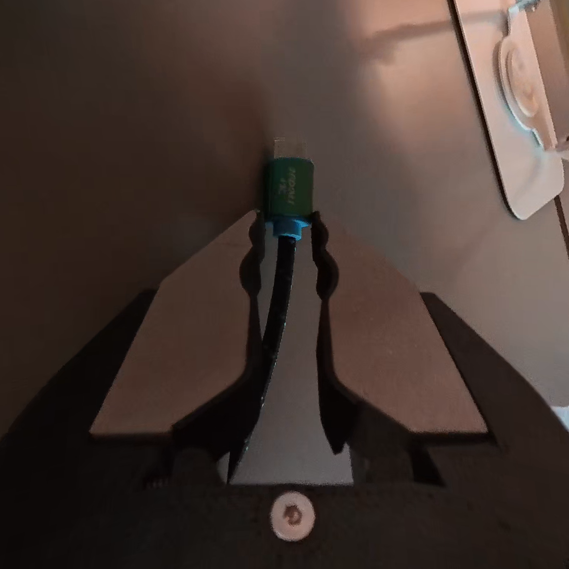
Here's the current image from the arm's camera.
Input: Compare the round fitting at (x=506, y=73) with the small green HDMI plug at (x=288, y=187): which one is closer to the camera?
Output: small green HDMI plug
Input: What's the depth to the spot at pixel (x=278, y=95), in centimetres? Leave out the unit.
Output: 16
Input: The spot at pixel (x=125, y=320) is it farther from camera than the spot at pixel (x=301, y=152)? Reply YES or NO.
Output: NO
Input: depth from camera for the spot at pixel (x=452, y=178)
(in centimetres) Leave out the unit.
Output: 26
